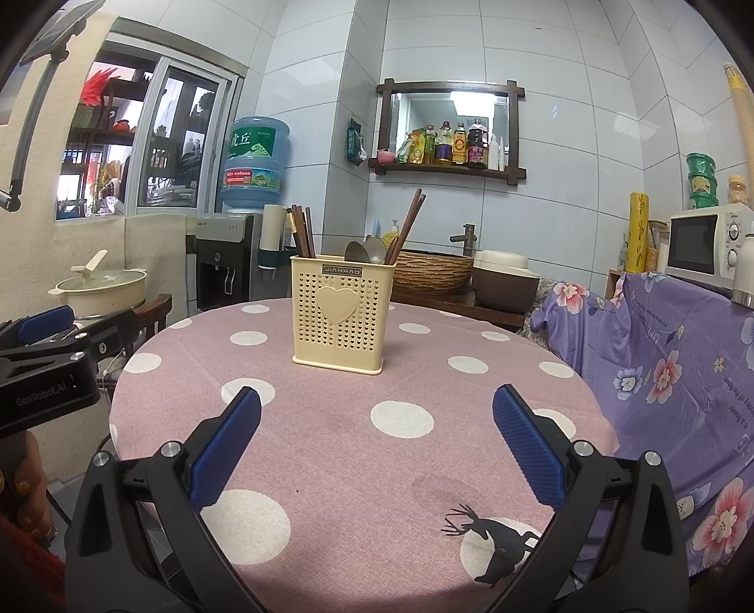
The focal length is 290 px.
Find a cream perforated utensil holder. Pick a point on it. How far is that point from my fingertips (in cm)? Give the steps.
Where the fingertips would meet: pixel (378, 385), depth ~ 12.9 cm
Cream perforated utensil holder: pixel (341, 301), depth ~ 38.0 cm
Ahead = object depth - fingertip depth = 38.0 - 12.9 = 25.1 cm
Right of the fingertips ~ -4.6 cm
Down from the fingertips ~ -4.2 cm
Straight-line distance = sqrt(ahead**2 + right**2 + down**2) = sqrt(25.1**2 + (-4.6)**2 + (-4.2)**2) = 25.9 cm
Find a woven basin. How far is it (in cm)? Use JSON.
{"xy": [420, 271], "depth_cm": 98.6}
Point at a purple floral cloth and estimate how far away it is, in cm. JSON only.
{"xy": [621, 341], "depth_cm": 71.6}
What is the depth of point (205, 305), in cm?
109.1
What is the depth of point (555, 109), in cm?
98.4
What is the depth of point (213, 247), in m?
0.991
